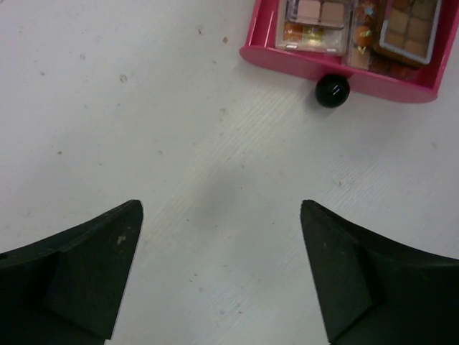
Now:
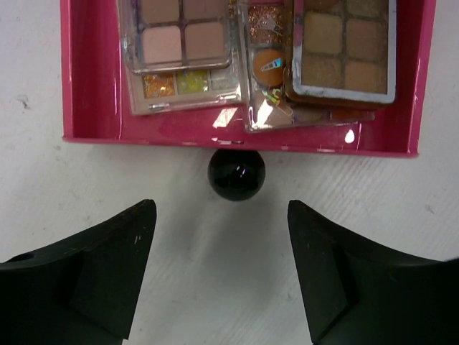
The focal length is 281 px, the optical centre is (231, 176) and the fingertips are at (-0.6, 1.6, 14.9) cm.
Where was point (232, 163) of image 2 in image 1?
[333, 83]
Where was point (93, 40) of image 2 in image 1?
out of view
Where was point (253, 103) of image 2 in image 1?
[349, 53]
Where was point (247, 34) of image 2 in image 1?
[355, 14]
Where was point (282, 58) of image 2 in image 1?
[372, 30]
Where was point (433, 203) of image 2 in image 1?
[437, 141]
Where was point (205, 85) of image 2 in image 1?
[320, 41]
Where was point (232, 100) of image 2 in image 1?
[333, 52]
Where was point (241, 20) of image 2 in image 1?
[355, 5]
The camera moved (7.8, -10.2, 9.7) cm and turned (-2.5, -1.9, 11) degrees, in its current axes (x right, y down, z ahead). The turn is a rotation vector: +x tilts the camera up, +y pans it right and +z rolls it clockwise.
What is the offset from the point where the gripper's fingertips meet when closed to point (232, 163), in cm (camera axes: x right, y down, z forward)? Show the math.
Match in image 1: (333, 83)
Lens distortion: small
With the camera's turn undone = (333, 83) rotated by (2.5, 1.9, -11) degrees = (324, 49)
Disparity in y = 49 - 163 = -114 px
Pixels from centre = 49 - 176 = -127 px
Depth = (focal length * move down - pixels from centre * move ahead) / disparity = (281 * (-10.2) - (-127) * 9.7) / (-114) = (-2866.2 - (-1231.9)) / (-114) = -1634.3 / (-114) = 14.3 cm
Right of the camera = (x - centre x) * depth / focal length = (232 - 231) * 14.3 / 281 = 0.1 cm
Down from the camera = (y - centre y) * depth / focal length = (163 - 176) * 14.3 / 281 = -0.7 cm
Offset = (right, down, depth) - fingertips = (0.1, -0.7, 14.3) - (-0.6, 1.6, 14.9) = (0.7, -2.3, -0.6) cm
Between the fingers? no
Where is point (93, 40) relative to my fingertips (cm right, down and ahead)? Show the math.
Match in image 1: out of view, so can't triangulate
Estimated depth ~ 14.5 cm
Right of the camera = (x - centre x) * depth / focal length = (93 - 231) * 14.5 / 281 = -7.1 cm
Down from the camera = (y - centre y) * depth / focal length = (40 - 176) * 14.5 / 281 = -7.0 cm
Offset = (right, down, depth) - fingertips = (-7.1, -7.0, 14.5) - (-0.6, 1.6, 14.9) = (-6.5, -8.6, -0.4) cm
Between the fingers? no
